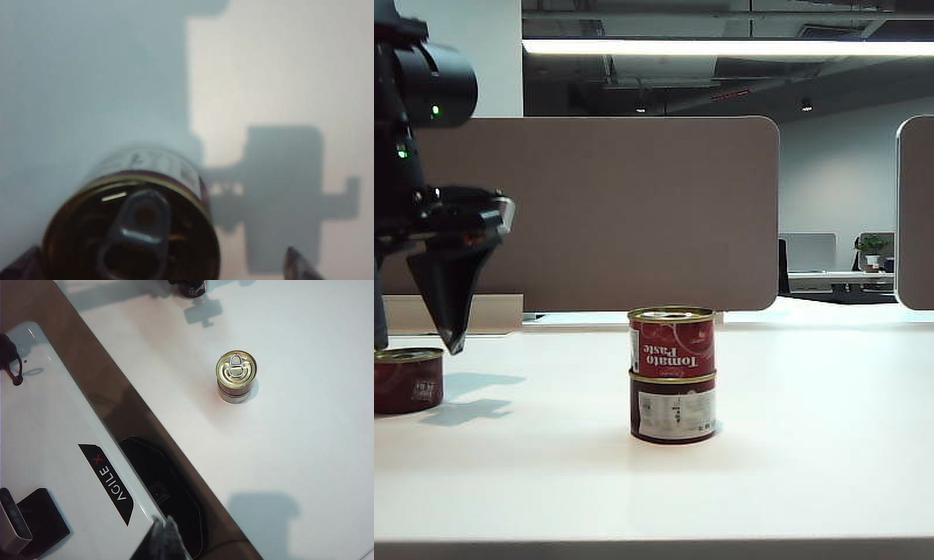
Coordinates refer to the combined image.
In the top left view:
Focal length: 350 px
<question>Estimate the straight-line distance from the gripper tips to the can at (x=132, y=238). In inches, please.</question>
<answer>0.4</answer>
